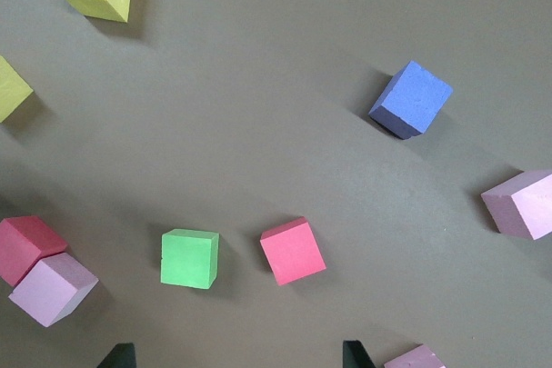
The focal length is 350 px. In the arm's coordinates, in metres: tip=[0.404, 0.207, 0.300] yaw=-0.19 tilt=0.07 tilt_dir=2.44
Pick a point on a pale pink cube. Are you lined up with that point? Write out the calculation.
Pale pink cube: pixel (518, 204)
Going straight down, the gripper lands at: (265, 251)
Error right in the image ≈ 0.286 m
Error up in the image ≈ 0.052 m
Image right, in the arm's axes = (cos(yaw), sin(yaw)) = (cos(-0.19), sin(-0.19)) = (0.982, -0.189)
Image up, in the arm's axes = (-sin(yaw), cos(yaw)) = (0.189, 0.982)
Move = error right · image right + error up · image up = 0.286 · (0.982, -0.189) + 0.052 · (0.189, 0.982) = (0.291, -0.003) m
Goal = tip + move = (0.404, 0.207) + (0.291, -0.003) = (0.695, 0.204) m
Distance to move = √(0.291² + (-0.003)²) = 0.291 m
Lined up (within 0.02 m)? 0.291 ≥ 0.02, so no
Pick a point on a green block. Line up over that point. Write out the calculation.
Green block: pixel (189, 250)
Going straight down, the gripper lands at: (265, 251)
Error right in the image ≈ -0.088 m
Error up in the image ≈ 0.002 m
Image right, in the arm's axes = (cos(yaw), sin(yaw)) = (cos(-0.19), sin(-0.19)) = (0.982, -0.189)
Image up, in the arm's axes = (-sin(yaw), cos(yaw)) = (0.189, 0.982)
Move = error right · image right + error up · image up = -0.088 · (0.982, -0.189) + 0.002 · (0.189, 0.982) = (-0.086, 0.019) m
Goal = tip + move = (0.404, 0.207) + (-0.086, 0.019) = (0.318, 0.226) m
Distance to move = √((-0.086)² + 0.019²) = 0.088 m
Lined up already (within 0.02 m)? 0.088 ≥ 0.02, so no
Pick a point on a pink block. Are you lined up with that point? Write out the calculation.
Pink block: pixel (290, 247)
Going straight down, the gripper lands at: (265, 251)
Error right in the image ≈ 0.030 m
Error up in the image ≈ 0.005 m
Image right, in the arm's axes = (cos(yaw), sin(yaw)) = (cos(-0.19), sin(-0.19)) = (0.982, -0.189)
Image up, in the arm's axes = (-sin(yaw), cos(yaw)) = (0.189, 0.982)
Move = error right · image right + error up · image up = 0.030 · (0.982, -0.189) + 0.005 · (0.189, 0.982) = (0.030, -0.001) m
Goal = tip + move = (0.404, 0.207) + (0.030, -0.001) = (0.434, 0.206) m
Distance to move = √(0.030² + (-0.001)²) = 0.030 m
Lined up (within 0.02 m)? 0.030 ≥ 0.02, so no
